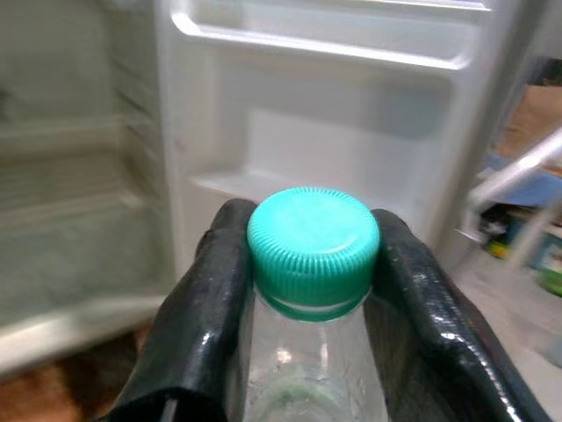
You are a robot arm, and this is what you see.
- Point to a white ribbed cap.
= Not visible
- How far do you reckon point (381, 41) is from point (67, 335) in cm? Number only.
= 77.7
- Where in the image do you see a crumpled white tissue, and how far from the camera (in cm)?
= Not found
